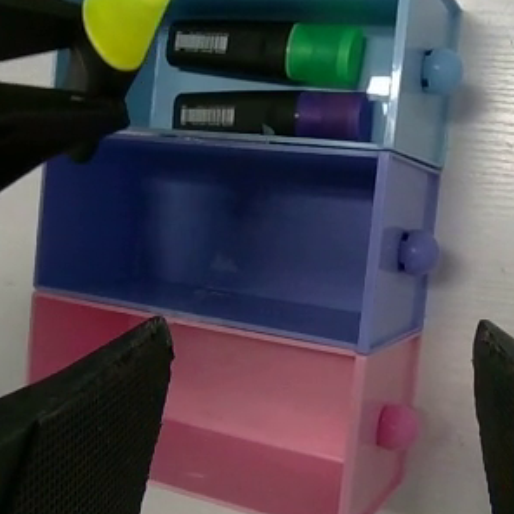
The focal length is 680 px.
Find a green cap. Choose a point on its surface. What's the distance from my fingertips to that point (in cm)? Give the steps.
Where the fingertips would meet: at (320, 334), depth ~ 14.9 cm
Green cap: at (323, 52), depth ~ 30.9 cm
Ahead = object depth - fingertip depth = 30.9 - 14.9 = 16.0 cm
Right of the fingertips ~ -0.5 cm
Down from the fingertips ~ -11.0 cm
Total distance = sqrt(ahead**2 + right**2 + down**2) = sqrt(16.0**2 + (-0.5)**2 + (-11.0)**2) = 19.4 cm
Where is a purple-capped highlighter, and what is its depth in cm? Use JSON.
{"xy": [339, 117], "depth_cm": 30.8}
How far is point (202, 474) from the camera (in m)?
0.30
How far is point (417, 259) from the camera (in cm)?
27.5
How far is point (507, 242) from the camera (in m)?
0.30
